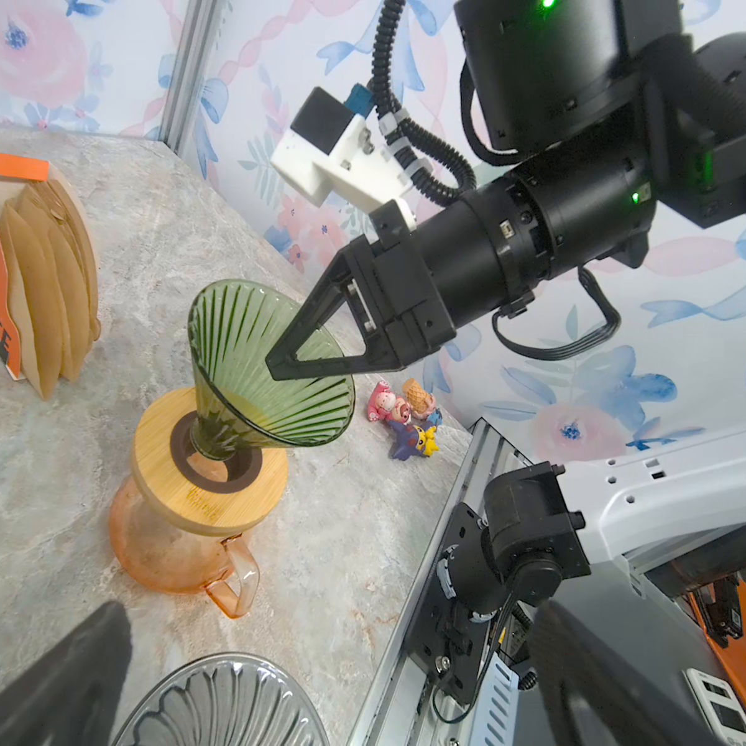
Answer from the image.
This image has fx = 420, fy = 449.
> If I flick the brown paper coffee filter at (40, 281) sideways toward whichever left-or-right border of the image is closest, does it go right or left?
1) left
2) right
1
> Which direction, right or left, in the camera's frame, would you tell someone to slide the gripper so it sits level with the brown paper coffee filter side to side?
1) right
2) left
2
